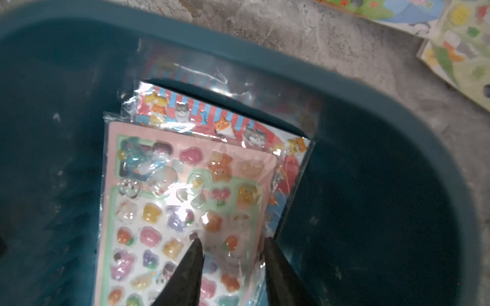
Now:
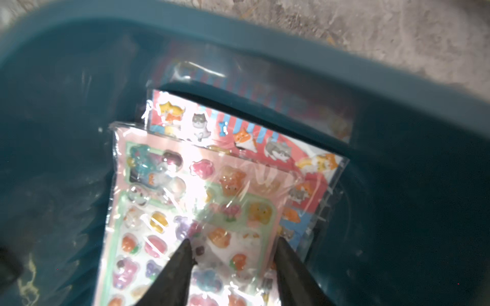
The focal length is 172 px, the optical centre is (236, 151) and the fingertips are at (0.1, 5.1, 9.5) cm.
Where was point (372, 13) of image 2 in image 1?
[297, 28]
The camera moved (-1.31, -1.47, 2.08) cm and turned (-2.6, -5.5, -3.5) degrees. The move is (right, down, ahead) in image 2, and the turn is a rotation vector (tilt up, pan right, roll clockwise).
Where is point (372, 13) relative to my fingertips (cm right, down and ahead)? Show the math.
In image 1: (297, 28)
Lens distortion: small
Without the rotation = (297, 28) rotated by (2.6, 5.5, 3.5) degrees = (327, 15)
Disparity in x = 327 - 372 = -45 px
Pixels from centre = 327 - 236 = 91 px
Depth = (focal length * move right - pixels from centre * move ahead) / disparity = (172 * (-1.31) - 91 * 2.08) / (-45) = (-225.32 - 189.28) / (-45) = -414.6 / (-45) = 9.2 cm
Right of the camera ~ 7.4 cm
Down from the camera ~ -6.9 cm
From the fingertips = (right, down, depth) - fingertips = (7.4, -6.9, 9.2) - (0.1, 5.1, 9.5) = (7.3, -12.0, -0.3) cm
Would the fingertips close on that exact spot? no
